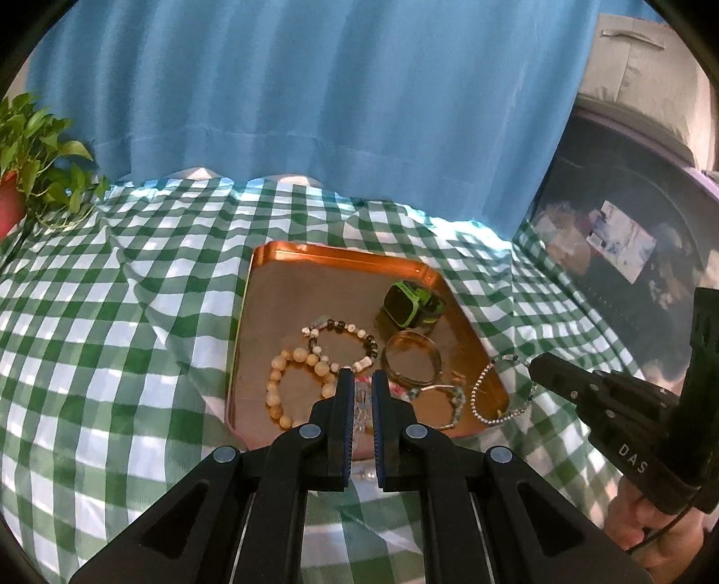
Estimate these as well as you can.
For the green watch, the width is 0.061 m.
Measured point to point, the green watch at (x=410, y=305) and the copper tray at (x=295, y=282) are 0.130 m apart.
